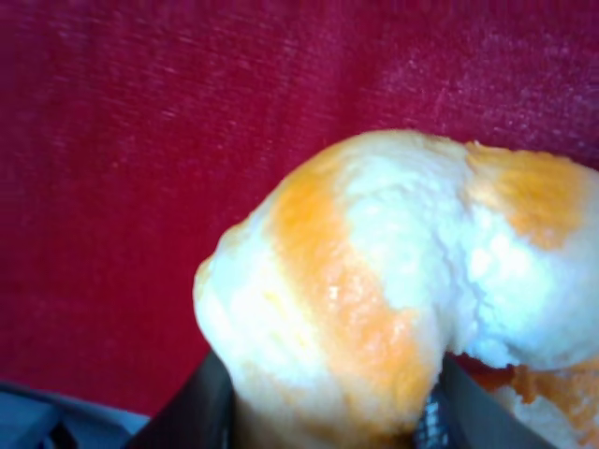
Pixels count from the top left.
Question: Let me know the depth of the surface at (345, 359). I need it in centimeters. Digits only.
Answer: 9.0

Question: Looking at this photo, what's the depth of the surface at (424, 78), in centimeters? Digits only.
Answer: 17.1

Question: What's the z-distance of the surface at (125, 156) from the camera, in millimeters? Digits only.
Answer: 189

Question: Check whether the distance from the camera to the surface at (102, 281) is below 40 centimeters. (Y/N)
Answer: Y

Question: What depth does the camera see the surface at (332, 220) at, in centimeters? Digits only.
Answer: 9.6

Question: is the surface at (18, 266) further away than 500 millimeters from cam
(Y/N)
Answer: N

